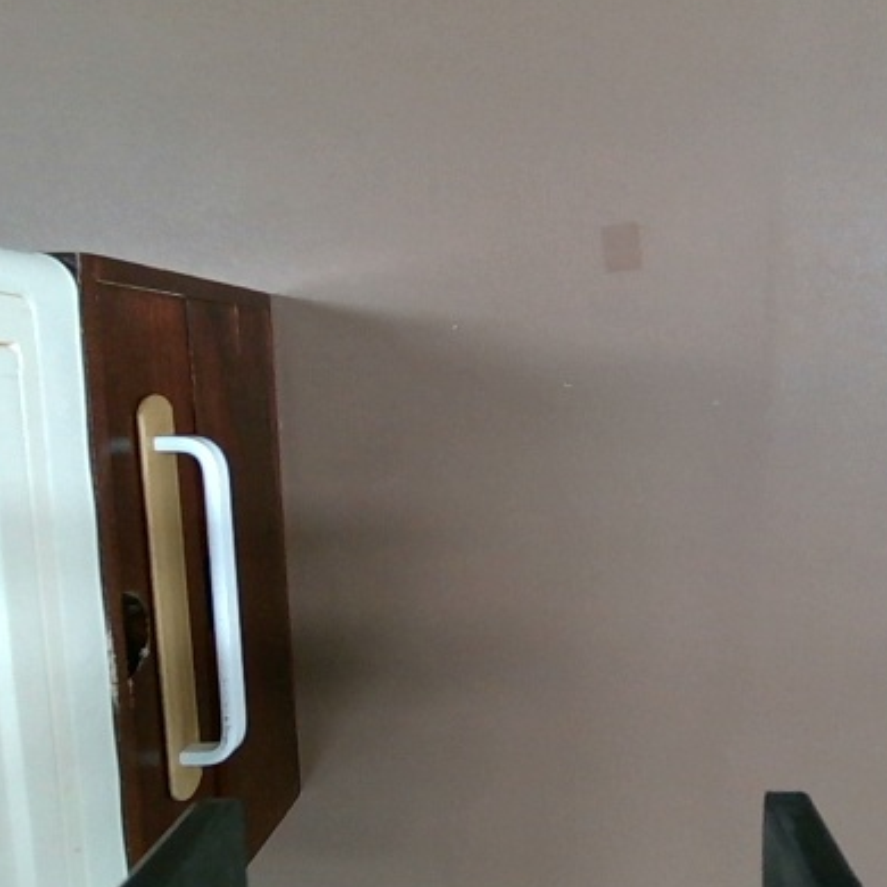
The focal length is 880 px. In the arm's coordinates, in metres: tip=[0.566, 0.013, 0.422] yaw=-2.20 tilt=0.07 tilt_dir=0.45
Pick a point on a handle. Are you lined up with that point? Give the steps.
Handle: at (221, 597)
Going straight down, the gripper lands at: (583, 481)
Error right in the picture ≈ -0.179 m
Error up in the picture ≈ -0.040 m
Picture right, in the arm's axes = (cos(yaw), sin(yaw)) = (cos(-2.20), sin(-2.20)) = (-0.589, -0.808)
Picture up, in the arm's axes = (-sin(yaw), cos(yaw)) = (0.808, -0.589)
Move = error right × picture right + error up × picture up = -0.179 × (-0.589, -0.808) + (-0.040) × (0.808, -0.589) = (0.073, 0.168) m
Goal = tip + move = (0.566, 0.013) + (0.073, 0.168) = (0.639, 0.181) m
Distance to move = √(0.073² + 0.168²) = 0.183 m
Lined up (within 0.02 m)? 0.183 ≥ 0.02, so no
